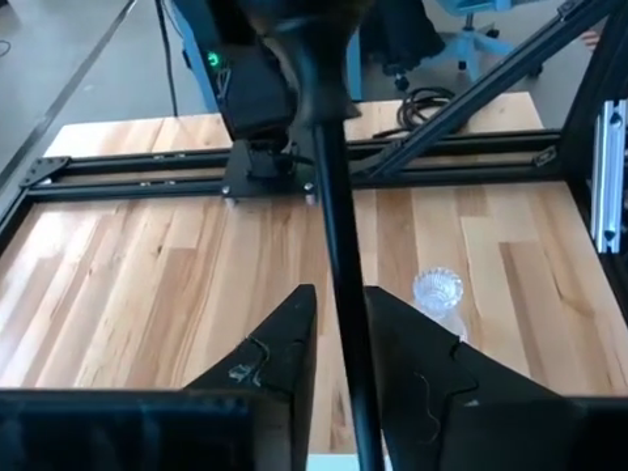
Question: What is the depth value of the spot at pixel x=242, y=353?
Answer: 0.069 metres

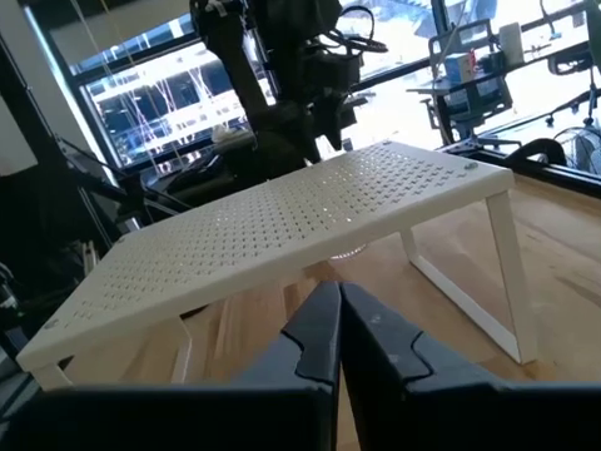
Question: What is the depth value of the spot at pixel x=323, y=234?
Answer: 0.249 metres

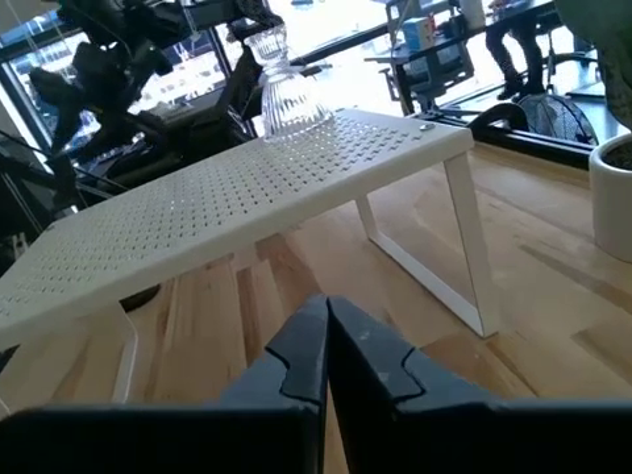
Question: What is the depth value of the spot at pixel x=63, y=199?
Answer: 0.702 metres

